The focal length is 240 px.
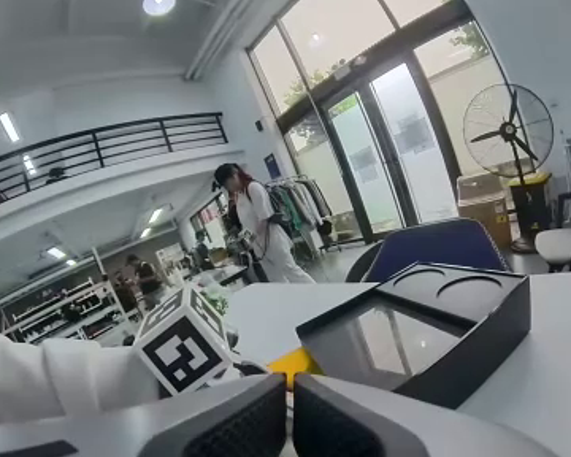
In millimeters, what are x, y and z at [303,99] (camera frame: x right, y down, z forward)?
(301, -2246, 3957)

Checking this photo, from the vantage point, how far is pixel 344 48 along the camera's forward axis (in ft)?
10.40

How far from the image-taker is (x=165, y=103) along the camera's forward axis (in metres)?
4.52

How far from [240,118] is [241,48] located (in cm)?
146.8

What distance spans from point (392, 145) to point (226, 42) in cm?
383.1

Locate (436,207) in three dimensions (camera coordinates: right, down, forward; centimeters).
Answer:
(210.4, -34.0, 302.0)

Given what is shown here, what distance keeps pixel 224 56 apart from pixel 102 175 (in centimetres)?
347.5

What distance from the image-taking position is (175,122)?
4550 mm

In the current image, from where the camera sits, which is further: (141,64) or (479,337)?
(141,64)

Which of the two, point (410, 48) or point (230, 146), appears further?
point (230, 146)

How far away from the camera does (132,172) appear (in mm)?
3697

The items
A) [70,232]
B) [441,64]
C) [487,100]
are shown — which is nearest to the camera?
[487,100]

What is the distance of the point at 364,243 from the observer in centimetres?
398.6

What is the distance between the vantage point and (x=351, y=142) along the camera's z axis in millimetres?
3670

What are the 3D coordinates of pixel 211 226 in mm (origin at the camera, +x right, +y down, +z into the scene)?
(-1828, -78, 5847)

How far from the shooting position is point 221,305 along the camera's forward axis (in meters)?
0.53

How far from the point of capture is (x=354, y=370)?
0.703 feet

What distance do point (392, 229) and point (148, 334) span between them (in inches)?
152.29

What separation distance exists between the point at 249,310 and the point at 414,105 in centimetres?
337.2

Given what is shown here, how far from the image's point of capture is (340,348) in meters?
0.27

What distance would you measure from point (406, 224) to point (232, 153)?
3.68 meters

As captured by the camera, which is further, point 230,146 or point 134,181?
point 230,146

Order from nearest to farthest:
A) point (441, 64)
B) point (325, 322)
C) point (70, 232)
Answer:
point (325, 322) → point (441, 64) → point (70, 232)
